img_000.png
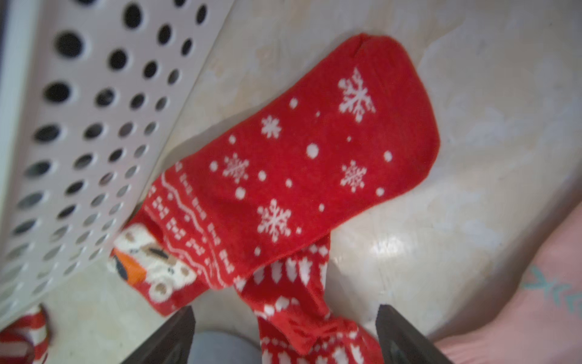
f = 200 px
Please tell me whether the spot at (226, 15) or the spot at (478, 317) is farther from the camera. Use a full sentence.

Looking at the spot at (226, 15) and the spot at (478, 317), the one further back is the spot at (478, 317).

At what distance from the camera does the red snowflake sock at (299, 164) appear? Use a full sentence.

The red snowflake sock at (299, 164) has a depth from the camera of 4.7 inches.

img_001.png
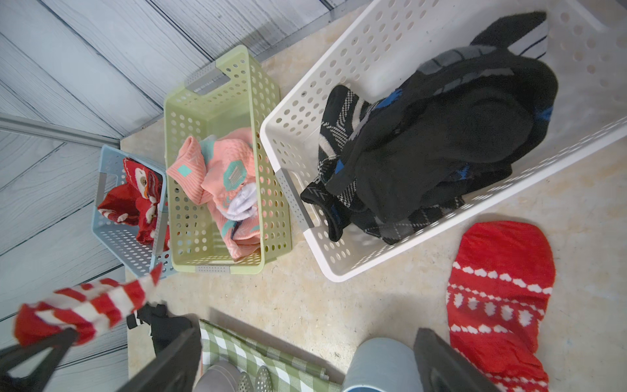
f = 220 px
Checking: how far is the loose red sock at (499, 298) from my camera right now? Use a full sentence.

From where the picture was taken, the loose red sock at (499, 298) is about 9.1 inches away.

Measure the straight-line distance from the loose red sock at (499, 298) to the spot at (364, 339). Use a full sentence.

Measured in 3D, the distance from the loose red sock at (499, 298) to the spot at (364, 339) is 6.4 inches.

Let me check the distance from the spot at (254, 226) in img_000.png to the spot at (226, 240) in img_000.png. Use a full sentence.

Going straight from the spot at (254, 226) in img_000.png to the spot at (226, 240) in img_000.png covers 0.7 inches.

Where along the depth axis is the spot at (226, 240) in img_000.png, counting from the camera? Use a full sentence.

From where the picture was taken, the spot at (226, 240) in img_000.png is about 4.9 inches away.

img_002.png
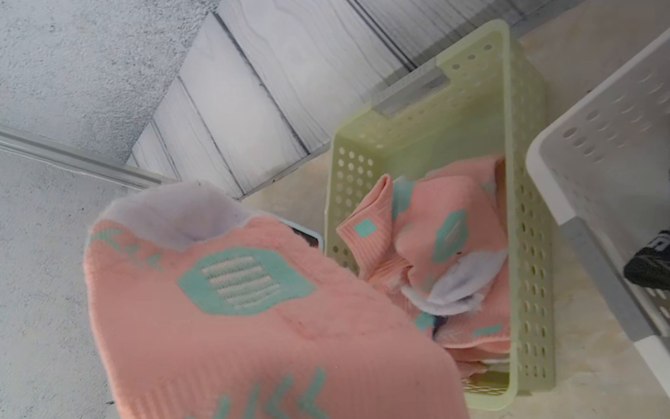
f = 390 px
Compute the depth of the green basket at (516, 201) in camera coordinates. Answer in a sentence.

The camera's distance to the green basket at (516, 201) comes out to 13.1 inches.

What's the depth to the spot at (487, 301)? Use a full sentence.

The z-distance from the camera to the spot at (487, 301) is 14.1 inches.

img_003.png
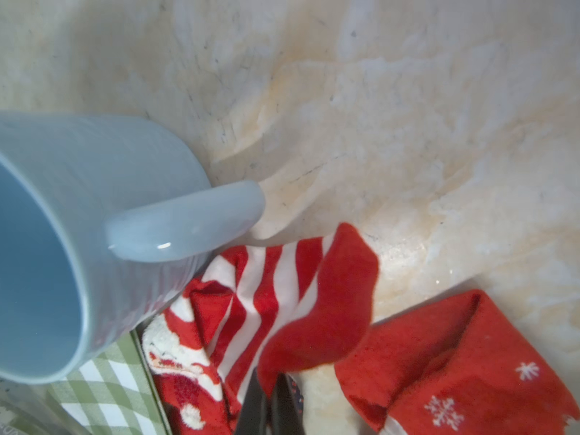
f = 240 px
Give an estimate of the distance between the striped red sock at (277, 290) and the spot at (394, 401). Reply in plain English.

Straight-line distance, the striped red sock at (277, 290) to the spot at (394, 401): 3.6 inches.

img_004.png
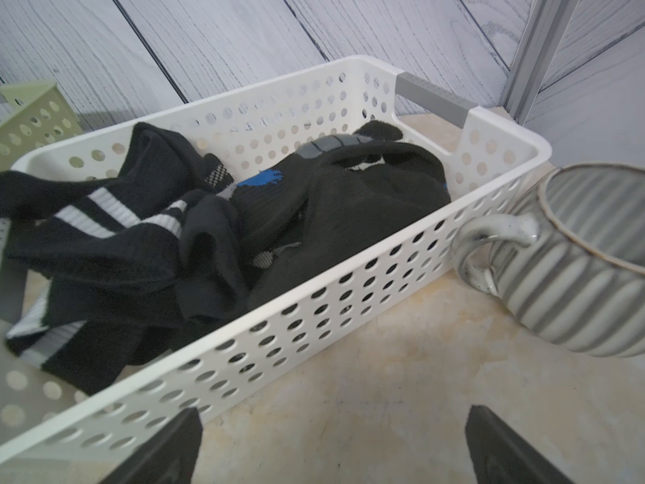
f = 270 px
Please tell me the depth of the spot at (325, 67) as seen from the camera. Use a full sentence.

The spot at (325, 67) has a depth from the camera of 10.3 inches.

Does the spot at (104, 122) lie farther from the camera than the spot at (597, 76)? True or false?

True

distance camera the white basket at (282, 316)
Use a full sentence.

The range from the camera to the white basket at (282, 316) is 4.5 inches.

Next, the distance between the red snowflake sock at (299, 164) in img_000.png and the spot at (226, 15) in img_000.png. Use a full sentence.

The direct distance between the red snowflake sock at (299, 164) in img_000.png and the spot at (226, 15) in img_000.png works out to 3.3 inches.

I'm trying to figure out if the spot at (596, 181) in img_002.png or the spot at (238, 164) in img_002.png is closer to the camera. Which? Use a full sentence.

In the comparison between the spot at (596, 181) in img_002.png and the spot at (238, 164) in img_002.png, the closer to the camera is the spot at (596, 181) in img_002.png.

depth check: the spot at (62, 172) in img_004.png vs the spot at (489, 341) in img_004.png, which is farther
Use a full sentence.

As for the spot at (62, 172) in img_004.png and the spot at (489, 341) in img_004.png, the farther away is the spot at (62, 172) in img_004.png.

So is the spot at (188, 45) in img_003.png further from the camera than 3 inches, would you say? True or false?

True

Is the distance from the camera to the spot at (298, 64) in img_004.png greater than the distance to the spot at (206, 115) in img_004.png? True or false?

True

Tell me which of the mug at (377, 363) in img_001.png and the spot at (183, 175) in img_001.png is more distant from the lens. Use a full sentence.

Comparing how far the mug at (377, 363) in img_001.png and the spot at (183, 175) in img_001.png are from the camera, the farther is the spot at (183, 175) in img_001.png.

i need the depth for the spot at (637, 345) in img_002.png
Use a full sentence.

Along the camera's viewing axis, the spot at (637, 345) in img_002.png is 9.7 inches out.

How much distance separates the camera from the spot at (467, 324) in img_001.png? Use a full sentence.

Measured from the camera, the spot at (467, 324) in img_001.png is 9.2 inches away.

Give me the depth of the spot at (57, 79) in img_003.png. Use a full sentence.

Seen from the camera, the spot at (57, 79) in img_003.png lies at a depth of 5.3 inches.

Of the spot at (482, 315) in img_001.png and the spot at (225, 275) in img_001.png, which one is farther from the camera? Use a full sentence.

Between the spot at (225, 275) in img_001.png and the spot at (482, 315) in img_001.png, the object deeper in the scene is the spot at (225, 275) in img_001.png.

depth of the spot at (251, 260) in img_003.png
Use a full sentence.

The depth at the spot at (251, 260) in img_003.png is 5.4 inches.

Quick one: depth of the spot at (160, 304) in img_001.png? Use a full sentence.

The distance from the camera to the spot at (160, 304) in img_001.png is 20.9 inches.

